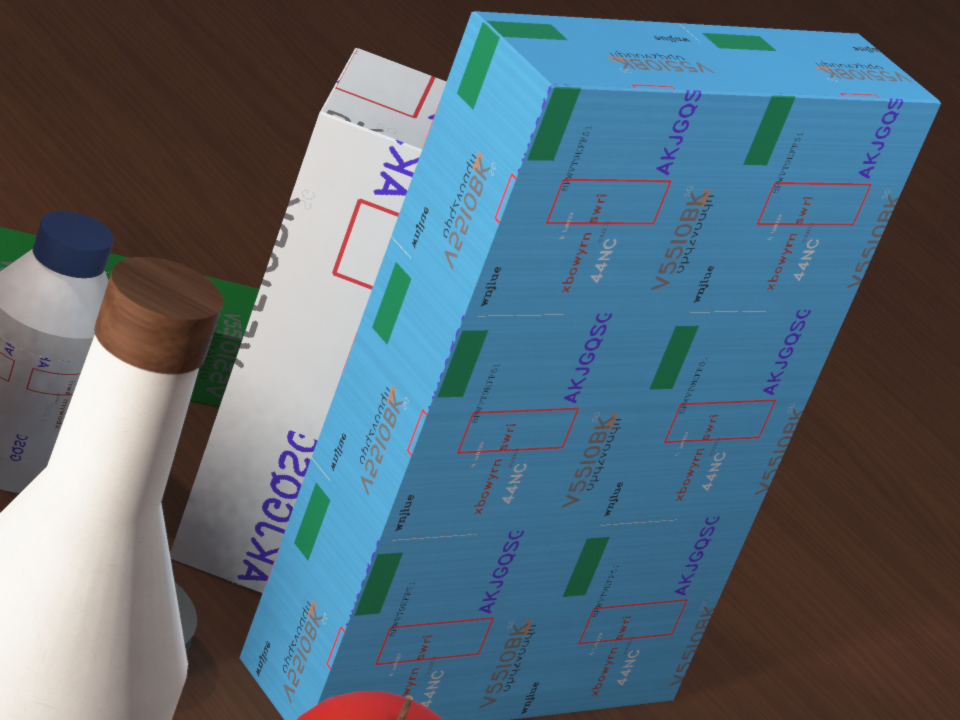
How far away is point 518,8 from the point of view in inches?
73.37

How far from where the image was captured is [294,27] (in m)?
1.72

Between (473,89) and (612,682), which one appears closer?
(473,89)

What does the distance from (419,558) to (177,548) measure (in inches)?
5.65

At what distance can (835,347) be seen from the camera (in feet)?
5.23

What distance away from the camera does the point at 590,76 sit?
102.4 centimetres

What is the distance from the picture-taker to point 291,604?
114.2cm

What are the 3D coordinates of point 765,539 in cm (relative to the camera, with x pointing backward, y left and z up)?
(-139.3, -13.3, -8.4)

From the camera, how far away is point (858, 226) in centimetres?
113.3

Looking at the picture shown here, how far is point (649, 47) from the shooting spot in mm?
1066

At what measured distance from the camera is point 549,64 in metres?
1.02

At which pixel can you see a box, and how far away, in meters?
(582, 361), 1.095 meters

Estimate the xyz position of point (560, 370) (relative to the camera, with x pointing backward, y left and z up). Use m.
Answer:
(-1.092, -0.029, -0.004)

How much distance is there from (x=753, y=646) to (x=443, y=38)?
588mm

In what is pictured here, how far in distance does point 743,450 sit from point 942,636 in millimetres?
240

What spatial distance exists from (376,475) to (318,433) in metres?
0.09

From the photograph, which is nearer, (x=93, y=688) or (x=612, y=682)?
(x=93, y=688)

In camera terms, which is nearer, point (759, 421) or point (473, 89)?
point (473, 89)
